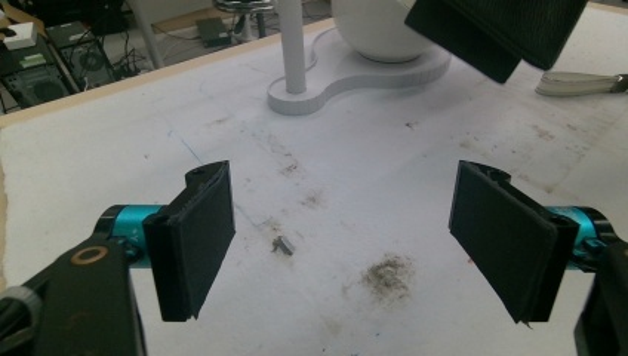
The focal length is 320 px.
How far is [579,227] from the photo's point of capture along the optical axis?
0.069 metres

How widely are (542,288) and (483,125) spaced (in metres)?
0.257

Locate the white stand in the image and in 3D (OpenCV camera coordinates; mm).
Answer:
(348,77), at (37, -107, 343)

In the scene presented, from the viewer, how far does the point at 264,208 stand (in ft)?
0.749

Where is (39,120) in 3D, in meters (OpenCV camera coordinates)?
(-0.277, -0.058, 0.321)

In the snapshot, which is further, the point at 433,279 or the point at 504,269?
the point at 433,279

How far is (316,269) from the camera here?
192 mm

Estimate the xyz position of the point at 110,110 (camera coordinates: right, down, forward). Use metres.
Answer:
(-0.212, -0.070, 0.331)

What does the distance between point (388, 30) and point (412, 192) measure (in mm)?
176

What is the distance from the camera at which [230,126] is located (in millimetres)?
303

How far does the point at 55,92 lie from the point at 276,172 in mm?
1360

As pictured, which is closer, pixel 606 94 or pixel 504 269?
pixel 504 269

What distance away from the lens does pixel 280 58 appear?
41.3cm

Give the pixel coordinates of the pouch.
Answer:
[504, 30]

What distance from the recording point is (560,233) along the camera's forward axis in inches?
2.68

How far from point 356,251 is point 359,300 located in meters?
0.032

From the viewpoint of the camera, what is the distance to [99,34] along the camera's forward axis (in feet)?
7.579

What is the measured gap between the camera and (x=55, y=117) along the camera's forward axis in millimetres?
324

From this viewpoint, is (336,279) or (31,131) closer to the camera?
(336,279)
